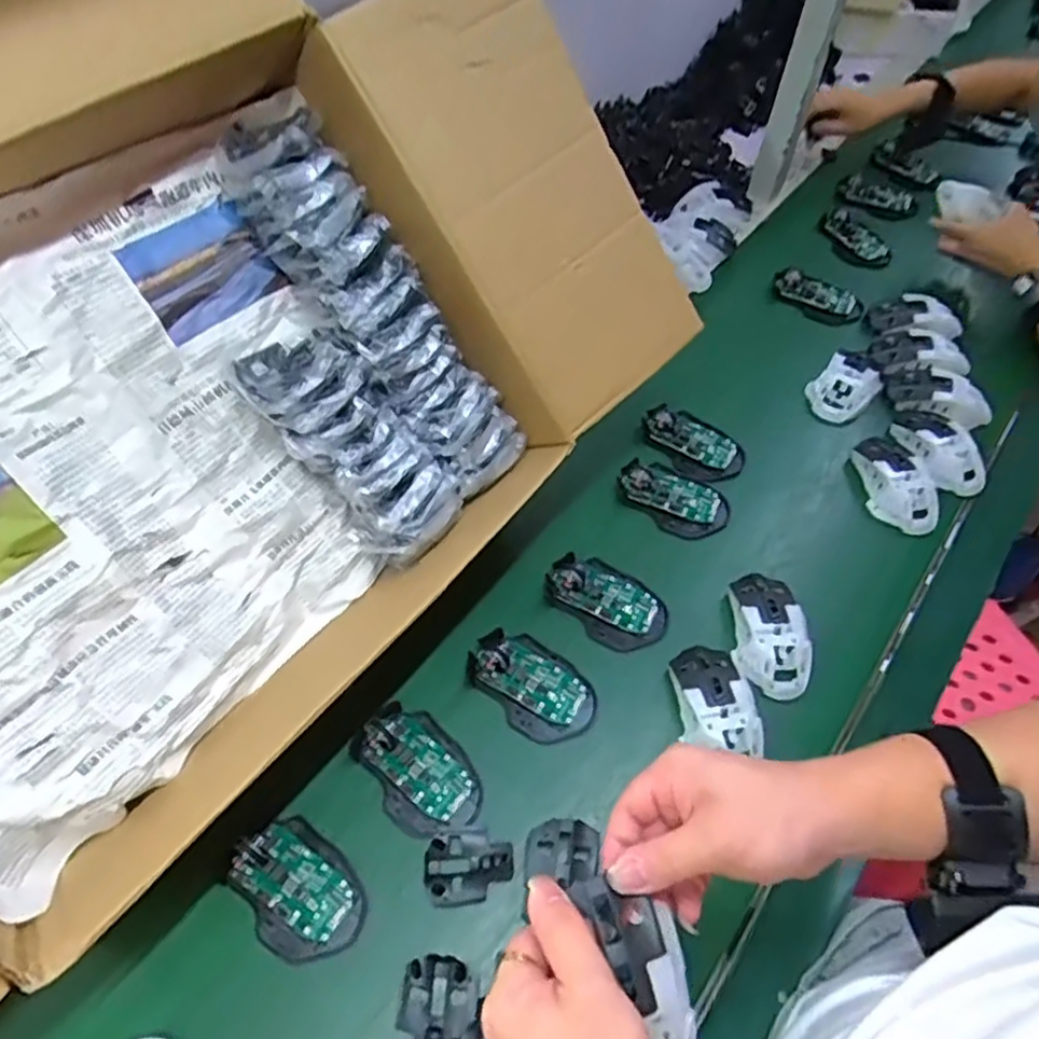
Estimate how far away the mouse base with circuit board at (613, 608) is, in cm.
67.9
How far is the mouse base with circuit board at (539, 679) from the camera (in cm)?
63.3
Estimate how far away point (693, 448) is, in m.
0.779
